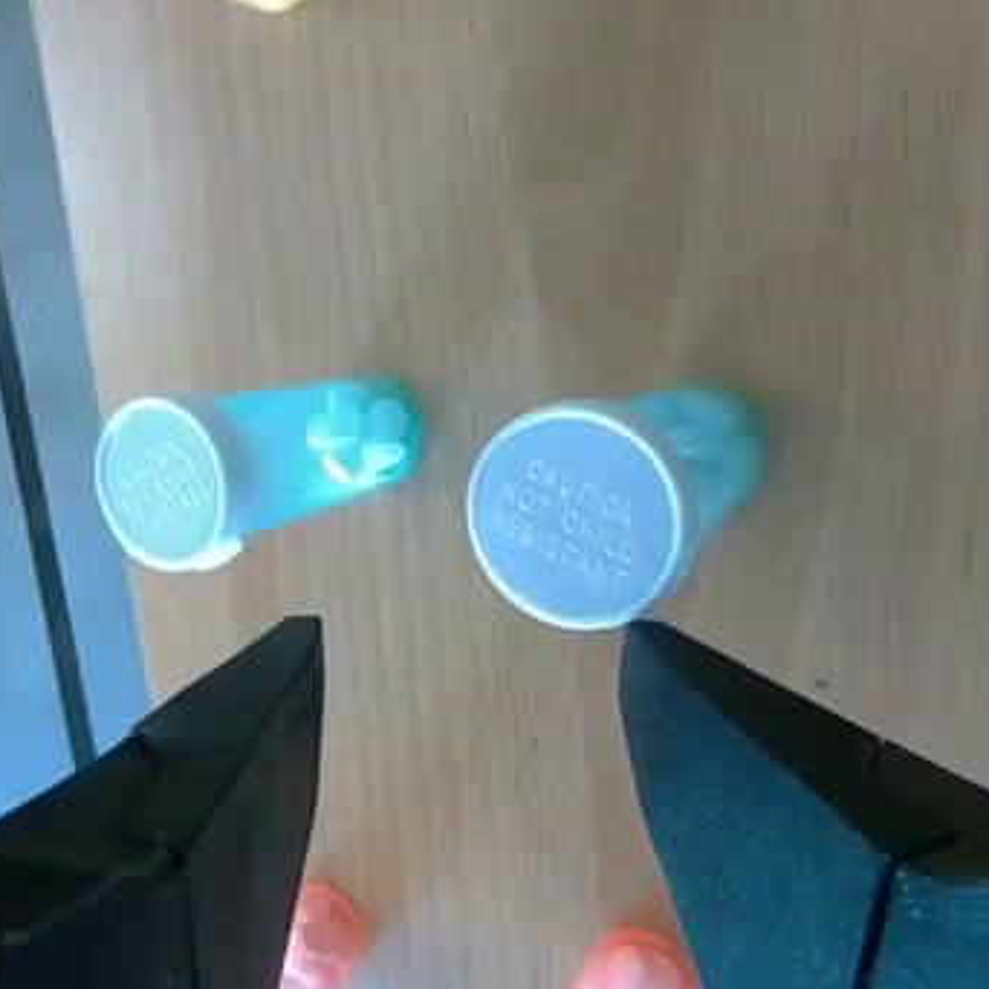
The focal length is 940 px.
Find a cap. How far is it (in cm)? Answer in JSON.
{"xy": [163, 449], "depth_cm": 13.7}
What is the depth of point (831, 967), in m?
0.07
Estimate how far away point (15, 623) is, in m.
1.86
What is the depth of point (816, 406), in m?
0.14
